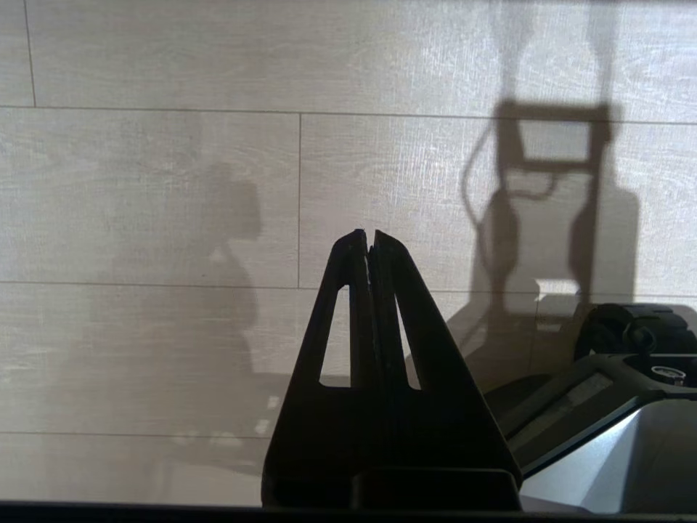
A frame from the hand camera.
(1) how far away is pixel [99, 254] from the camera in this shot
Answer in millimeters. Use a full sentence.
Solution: Measured from the camera, pixel [99, 254] is 529 millimeters away.
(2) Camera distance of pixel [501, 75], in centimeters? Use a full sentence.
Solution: The distance from the camera to pixel [501, 75] is 50.9 centimeters.
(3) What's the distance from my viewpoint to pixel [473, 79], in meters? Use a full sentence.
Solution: From the viewpoint of this photo, pixel [473, 79] is 0.508 meters away.
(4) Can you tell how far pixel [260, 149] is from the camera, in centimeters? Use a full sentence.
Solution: Pixel [260, 149] is at a depth of 51.3 centimeters.
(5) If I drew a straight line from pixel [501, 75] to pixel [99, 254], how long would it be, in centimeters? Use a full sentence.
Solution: The straight-line distance between pixel [501, 75] and pixel [99, 254] is 48.7 centimeters.
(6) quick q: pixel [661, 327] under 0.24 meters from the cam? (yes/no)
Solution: No.
